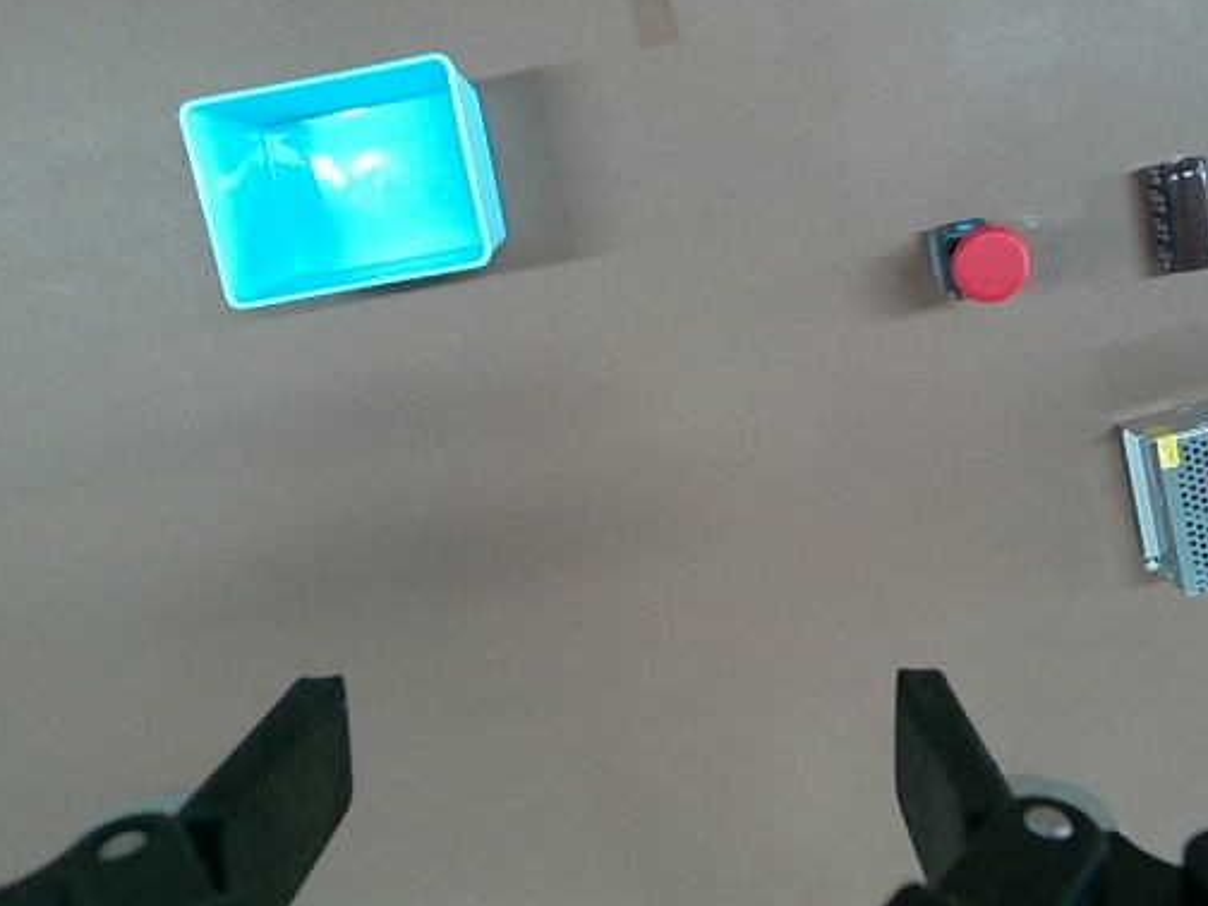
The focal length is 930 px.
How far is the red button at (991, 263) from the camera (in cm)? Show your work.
Actual span ≈ 3.9 cm
Edges: (991, 226), (991, 303)
Span in pixels = 303 − 226 = 77 px
Distance from the camera = focal length × actual span ÷ span in pixels = 930 × 3.9 ÷ 77 = 47.1 cm
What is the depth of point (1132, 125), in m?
0.531
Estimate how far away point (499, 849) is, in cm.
62.4
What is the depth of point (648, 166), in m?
0.542
